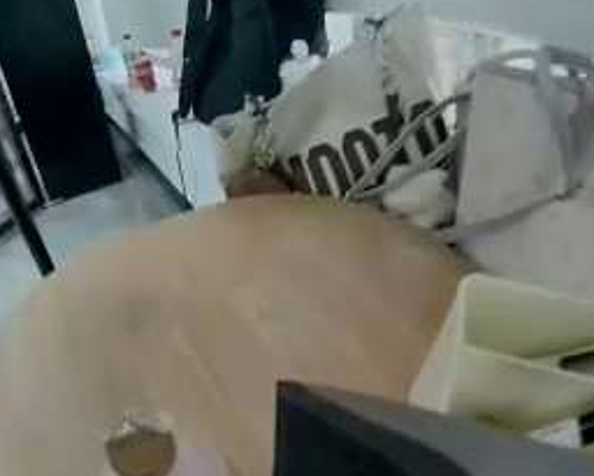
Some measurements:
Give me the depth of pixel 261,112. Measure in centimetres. Approximately 44.0 cm.
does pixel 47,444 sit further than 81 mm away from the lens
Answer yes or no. yes
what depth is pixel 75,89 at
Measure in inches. Somewhere near 44.4 in.
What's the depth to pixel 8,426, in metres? It's about 0.197 m away.
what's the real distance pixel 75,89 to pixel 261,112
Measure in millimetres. Around 1142 mm.
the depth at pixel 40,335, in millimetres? Around 270 mm.
